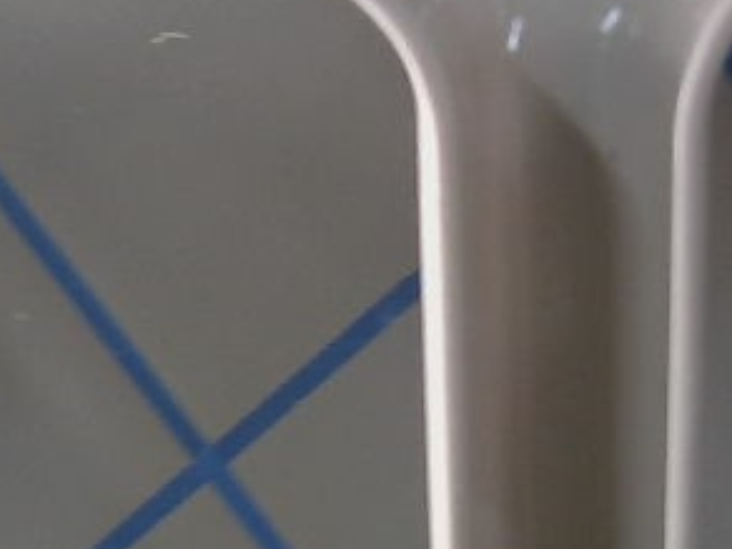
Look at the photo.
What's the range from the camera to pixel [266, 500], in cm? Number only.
42.5
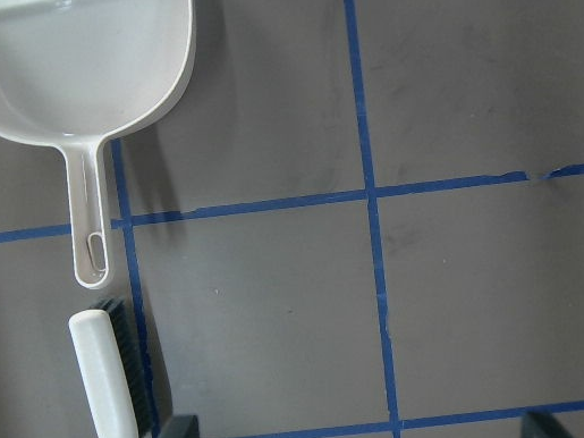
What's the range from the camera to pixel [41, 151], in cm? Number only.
53.2
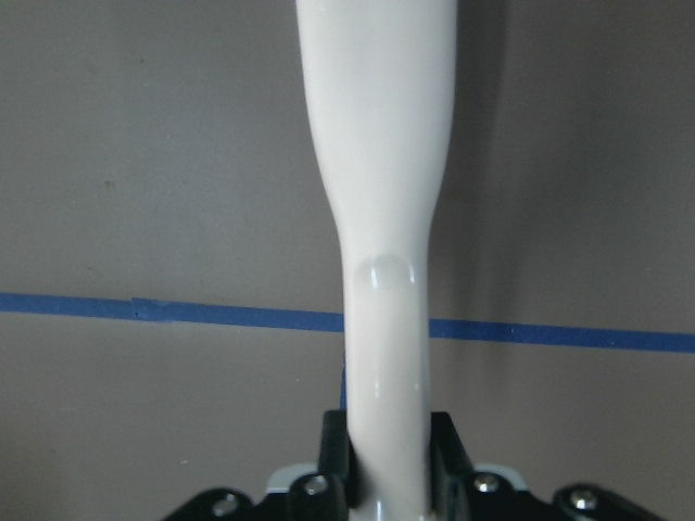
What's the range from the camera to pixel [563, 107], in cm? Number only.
19.2
